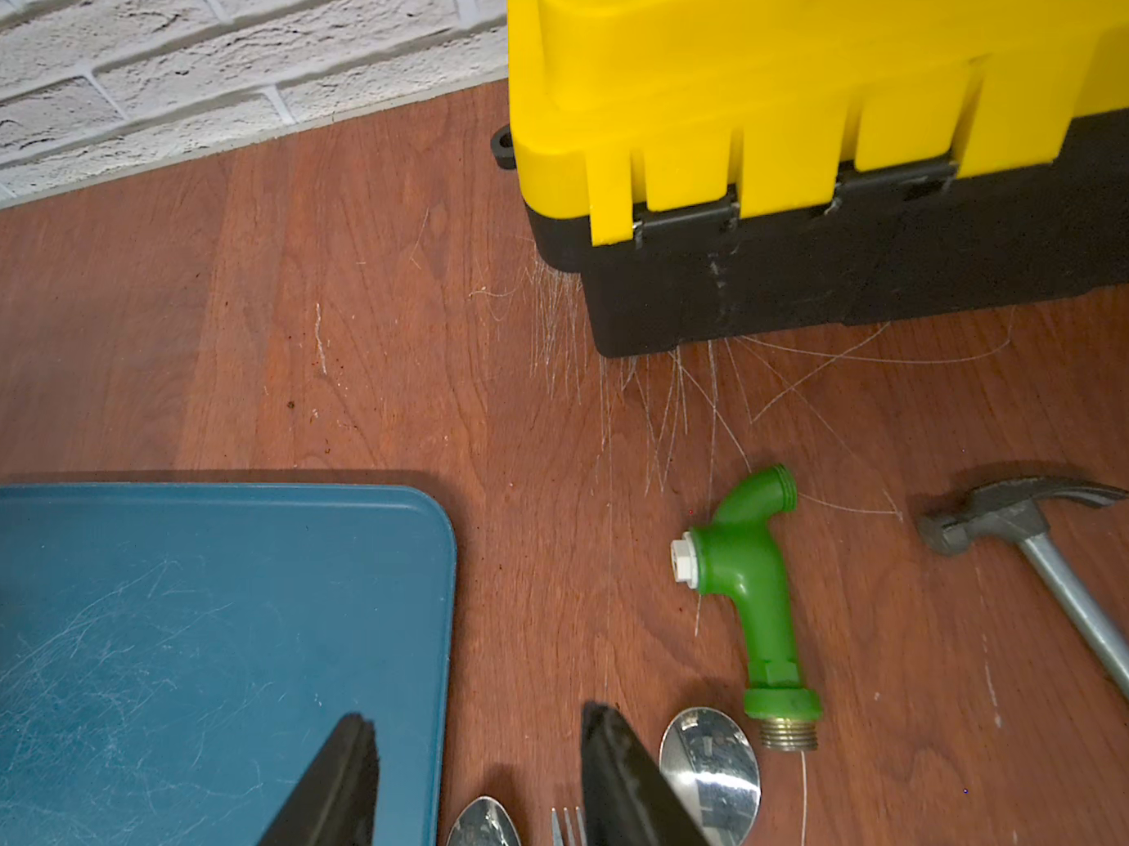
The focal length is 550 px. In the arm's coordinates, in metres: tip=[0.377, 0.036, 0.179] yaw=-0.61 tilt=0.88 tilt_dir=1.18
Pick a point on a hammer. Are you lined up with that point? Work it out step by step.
Hammer: pixel (1101, 635)
Spot straight below the gripper: (581, 702)
Gap right in the picture: about 0.187 m
Gap up in the picture: about 0.024 m
Picture right, in the arm's axes = (cos(yaw), sin(yaw)) = (cos(-0.61), sin(-0.61)) = (0.820, -0.573)
Picture up, in the arm's axes = (-sin(yaw), cos(yaw)) = (0.573, 0.820)
Move = gap right * picture right + gap up * picture up = 0.187 * (0.820, -0.573) + 0.024 * (0.573, 0.820) = (0.167, -0.087) m
New position = tip + move = (0.377, 0.036) + (0.167, -0.087) = (0.544, -0.051) m
Length of the move = sqrt(0.167^2 + (-0.087)^2) = 0.188 m
Lined up (within 0.02 m)? 0.188 >= 0.02, so no
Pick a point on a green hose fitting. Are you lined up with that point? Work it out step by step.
Green hose fitting: pixel (757, 596)
Spot straight below the gripper: (581, 702)
Gap right in the picture: about 0.074 m
Gap up in the picture: about 0.037 m
Picture right, in the arm's axes = (cos(yaw), sin(yaw)) = (cos(-0.61), sin(-0.61)) = (0.820, -0.573)
Picture up, in the arm's axes = (-sin(yaw), cos(yaw)) = (0.573, 0.820)
Move = gap right * picture right + gap up * picture up = 0.074 * (0.820, -0.573) + 0.037 * (0.573, 0.820) = (0.082, -0.012) m
New position = tip + move = (0.377, 0.036) + (0.082, -0.012) = (0.459, 0.024) m
Length of the move = sqrt(0.082^2 + (-0.012)^2) = 0.083 m
Lined up (within 0.02 m)? 0.083 >= 0.02, so no
